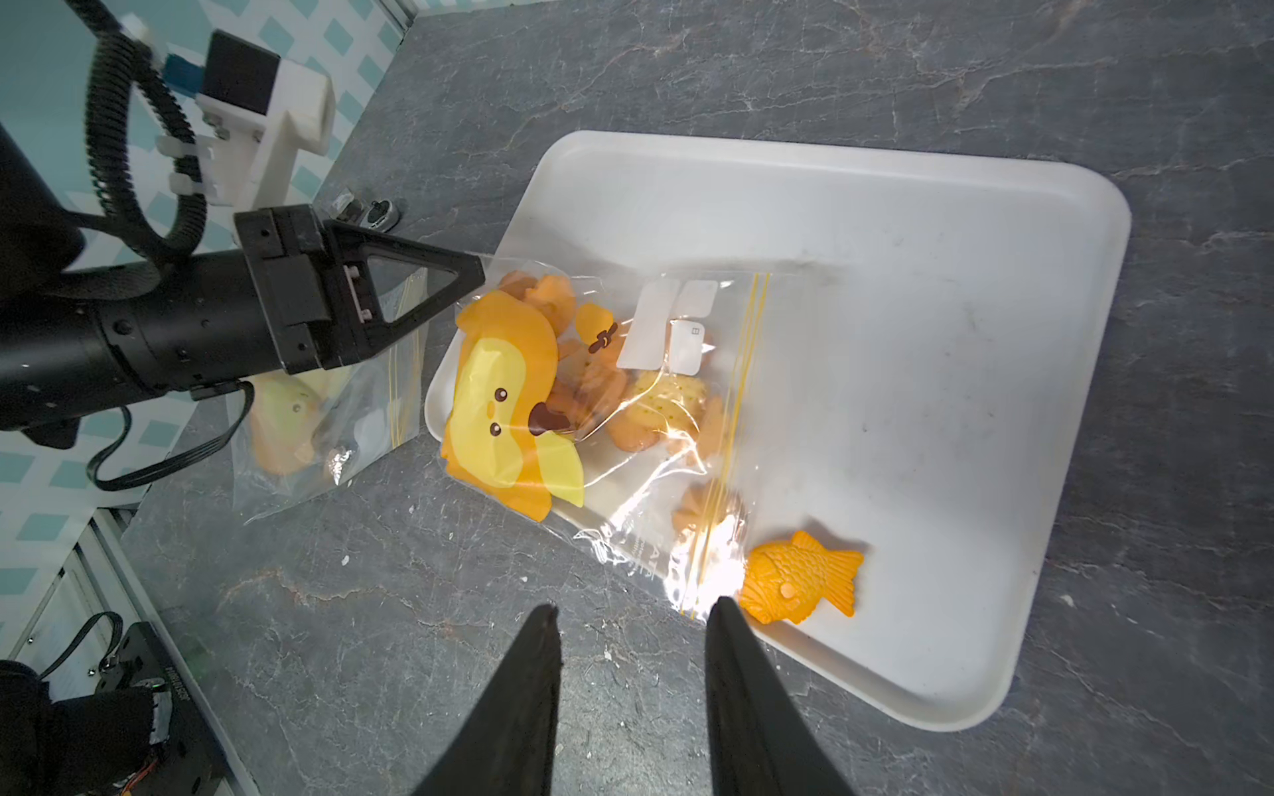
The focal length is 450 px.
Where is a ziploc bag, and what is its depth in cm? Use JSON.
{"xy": [621, 424], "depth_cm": 27.7}
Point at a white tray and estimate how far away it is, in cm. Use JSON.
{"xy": [971, 253], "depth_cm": 24.9}
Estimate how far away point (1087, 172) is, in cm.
22.9
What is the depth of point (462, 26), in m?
0.550
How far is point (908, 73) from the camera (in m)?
0.301
